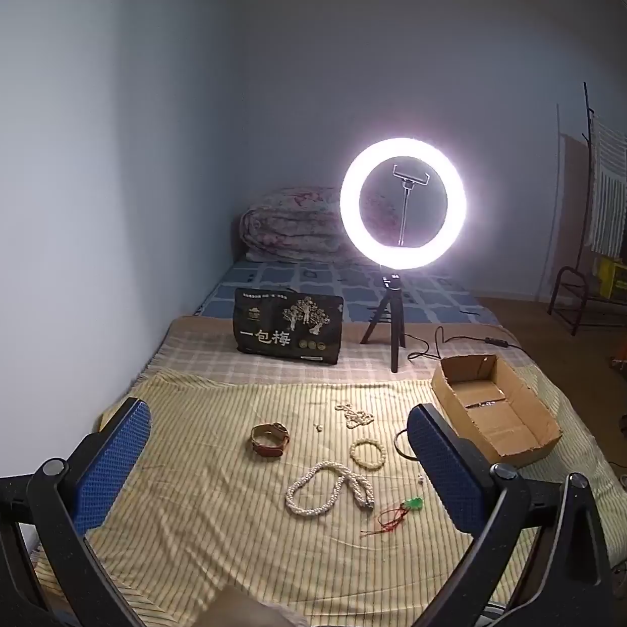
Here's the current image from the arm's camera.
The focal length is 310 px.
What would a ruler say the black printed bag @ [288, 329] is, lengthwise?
23.8 cm
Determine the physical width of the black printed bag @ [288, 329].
14.8 cm
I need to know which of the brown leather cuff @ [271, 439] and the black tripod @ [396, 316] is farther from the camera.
the black tripod
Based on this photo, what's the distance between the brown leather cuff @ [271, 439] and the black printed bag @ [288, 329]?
25.4 cm
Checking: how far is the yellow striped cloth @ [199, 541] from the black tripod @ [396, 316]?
55.4 cm
